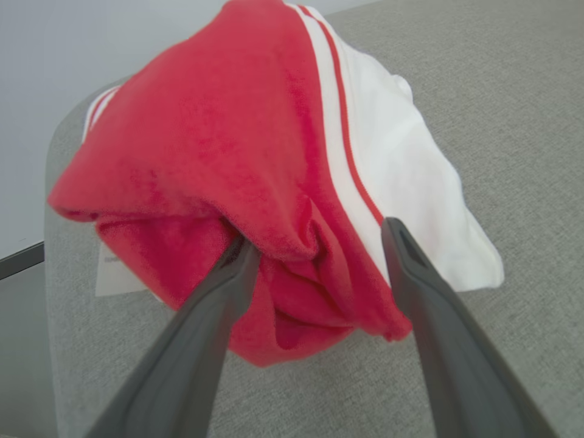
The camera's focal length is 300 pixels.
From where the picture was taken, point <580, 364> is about 13.2 cm away.
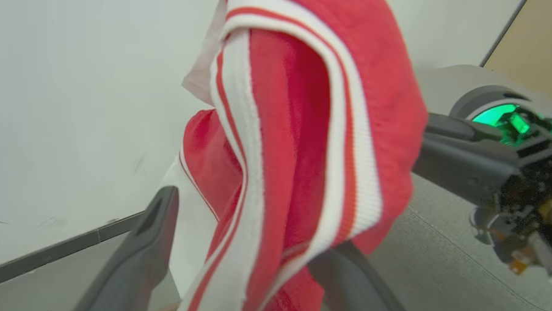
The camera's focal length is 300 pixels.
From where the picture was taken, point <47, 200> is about 45.8 cm away.
